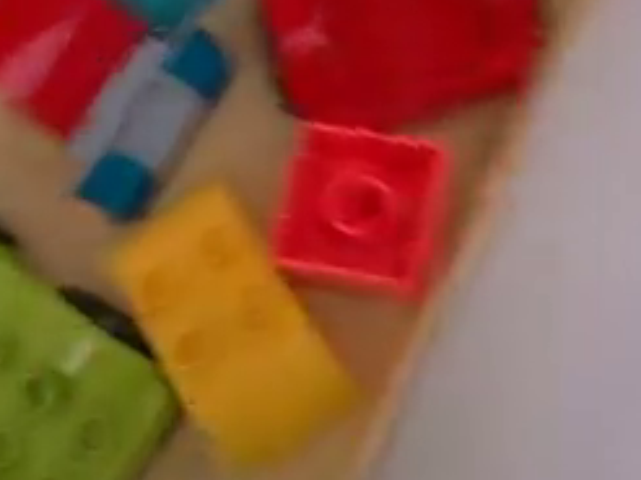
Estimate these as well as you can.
Q1. gripper aperture needed for the yellow block at (229, 323)?
A1. around 0.032 m

Q2. gripper aperture needed for the small red block at (364, 208)?
A2. around 0.034 m

Q3. What is the longest measurement of the yellow block at (229, 323)?
A3. around 0.060 m

